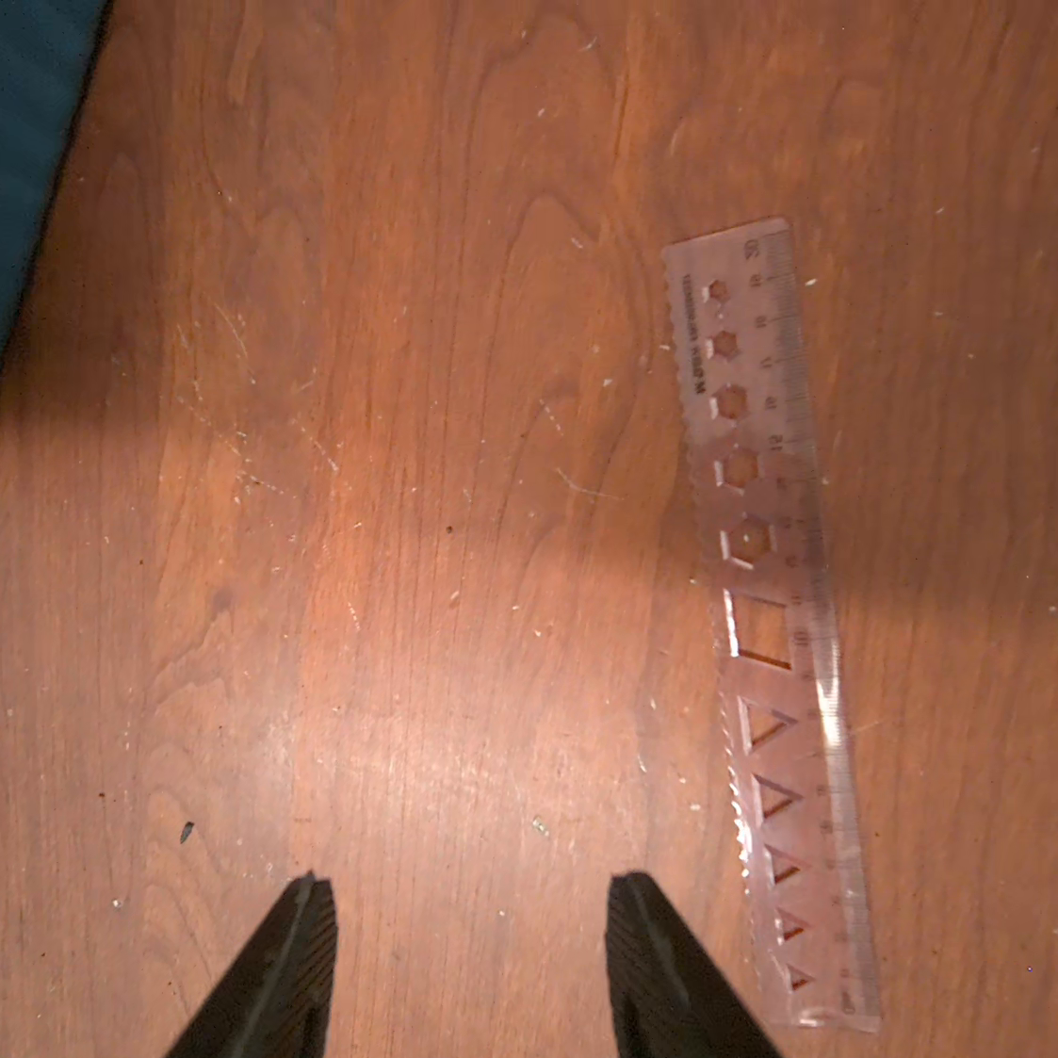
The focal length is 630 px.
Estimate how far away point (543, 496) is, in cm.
18.8
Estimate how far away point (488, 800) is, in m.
0.201
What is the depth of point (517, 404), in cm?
18.7
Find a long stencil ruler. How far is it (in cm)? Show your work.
Position in the image: (734, 288)
Edge pixels: (727, 231), (816, 1025)
Size in pixels = sqrt((816 - 727)**2 + (1025 - 231)**2) = 799 px
True size ~ 21.0 cm
Distance from the camera = focal length * true size / size in pixels = 630 * 21.0 / 799 = 16.6 cm
